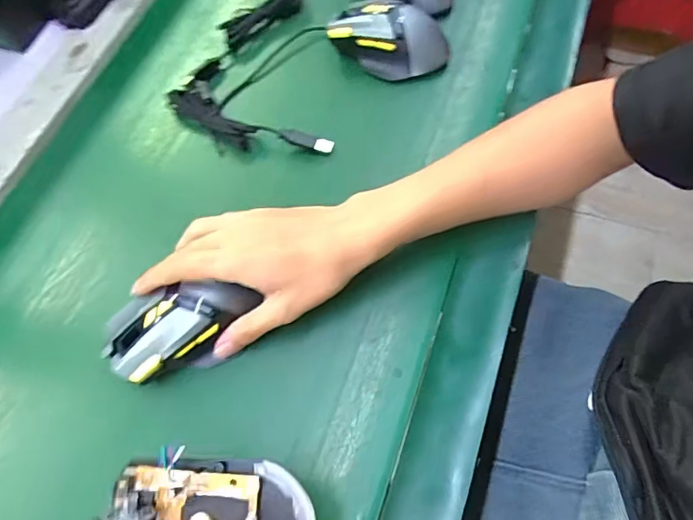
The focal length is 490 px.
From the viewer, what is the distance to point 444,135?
45.2 cm

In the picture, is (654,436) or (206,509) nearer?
(206,509)

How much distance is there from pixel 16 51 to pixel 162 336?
37.5cm

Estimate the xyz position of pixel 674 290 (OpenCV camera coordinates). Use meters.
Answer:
(0.290, 0.027, 0.403)

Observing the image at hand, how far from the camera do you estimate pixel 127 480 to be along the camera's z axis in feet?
0.914

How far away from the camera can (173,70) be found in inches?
20.52

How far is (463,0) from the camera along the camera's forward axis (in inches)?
19.70

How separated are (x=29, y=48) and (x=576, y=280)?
1.113 m

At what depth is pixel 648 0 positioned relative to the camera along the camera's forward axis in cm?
122.9

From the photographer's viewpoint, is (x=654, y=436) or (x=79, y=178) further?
(x=79, y=178)

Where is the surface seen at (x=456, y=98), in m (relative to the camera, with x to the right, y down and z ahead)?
(0.106, -0.153, 0.457)

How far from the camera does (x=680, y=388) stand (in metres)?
0.328

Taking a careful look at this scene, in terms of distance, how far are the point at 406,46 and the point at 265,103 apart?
14.1cm

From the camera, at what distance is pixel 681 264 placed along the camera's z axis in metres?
1.085

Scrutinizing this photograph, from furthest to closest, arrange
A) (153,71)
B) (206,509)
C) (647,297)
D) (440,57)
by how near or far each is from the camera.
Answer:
(153,71) → (440,57) → (647,297) → (206,509)

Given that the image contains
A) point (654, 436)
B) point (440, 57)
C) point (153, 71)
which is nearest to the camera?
point (654, 436)

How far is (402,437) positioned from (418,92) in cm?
31.3

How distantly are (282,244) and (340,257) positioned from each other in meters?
0.041

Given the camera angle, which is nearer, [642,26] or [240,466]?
[240,466]

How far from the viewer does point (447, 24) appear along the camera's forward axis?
48.7 centimetres

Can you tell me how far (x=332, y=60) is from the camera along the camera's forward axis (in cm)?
49.3

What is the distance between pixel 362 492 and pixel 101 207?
0.445m

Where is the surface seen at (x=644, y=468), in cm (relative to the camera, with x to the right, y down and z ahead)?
(19.9, 13.9, 30.3)
